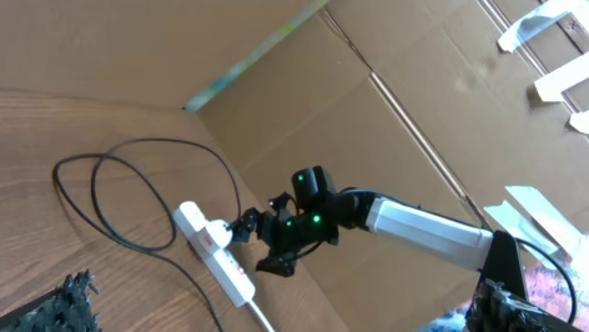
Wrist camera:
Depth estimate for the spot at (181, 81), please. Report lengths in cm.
91.8 cm
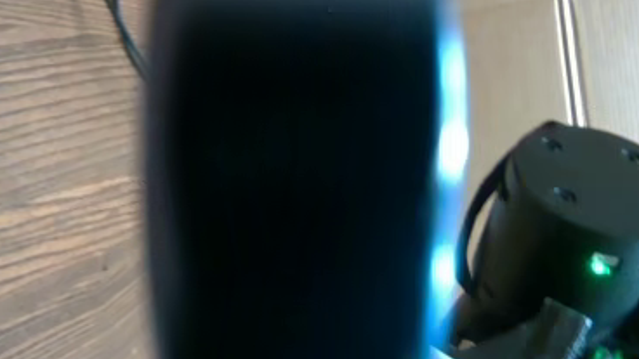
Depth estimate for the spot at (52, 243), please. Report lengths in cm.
38.0 cm
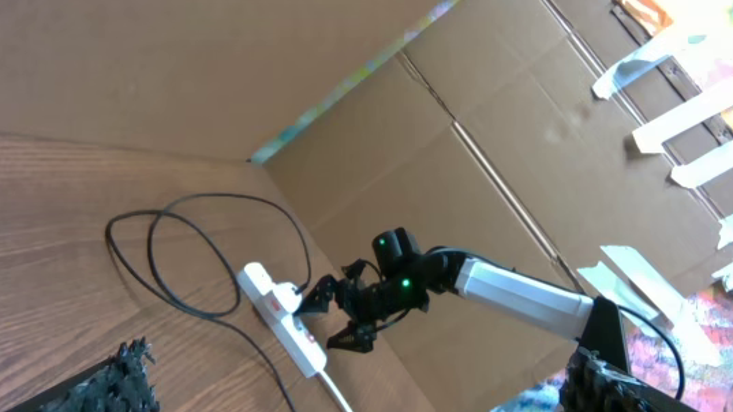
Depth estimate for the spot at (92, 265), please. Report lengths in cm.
48.9 cm
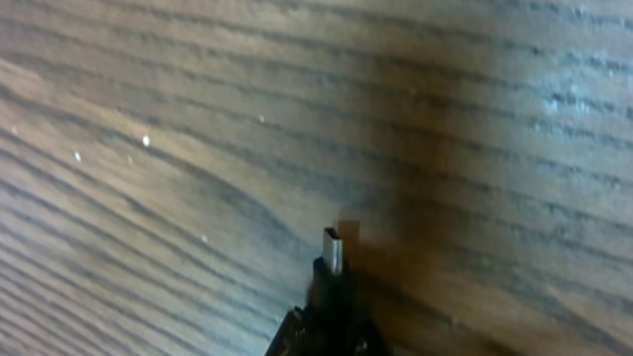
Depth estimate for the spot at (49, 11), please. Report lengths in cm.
11.0 cm
